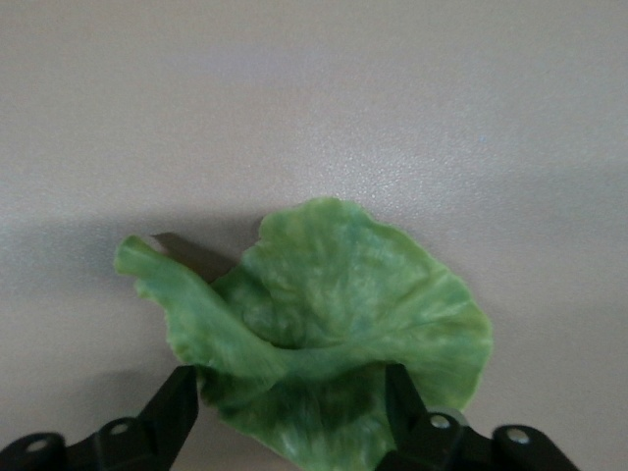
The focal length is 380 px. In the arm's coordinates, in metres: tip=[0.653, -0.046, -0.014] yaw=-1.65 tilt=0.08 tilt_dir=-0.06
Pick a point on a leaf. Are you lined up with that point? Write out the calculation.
Leaf: at (314, 329)
Where the gripper would land: (291, 375)
Offset right in the picture ~ 0.010 m
Offset up in the picture ~ 0.025 m
Picture right, in the arm's axes = (cos(yaw), sin(yaw)) = (cos(-1.65), sin(-1.65)) = (-0.079, -0.997)
Picture up, in the arm's axes = (-sin(yaw), cos(yaw)) = (0.997, -0.079)
Move = offset right * picture right + offset up * picture up = 0.010 * (-0.079, -0.997) + 0.025 * (0.997, -0.079) = (0.024, -0.012) m
Target = tip + move = (0.653, -0.046) + (0.024, -0.012) = (0.677, -0.058) m
Distance to move = sqrt(0.024**2 + (-0.012)**2) = 0.027 m
Lined up (within 0.02 m)? 0.027 >= 0.02, so no
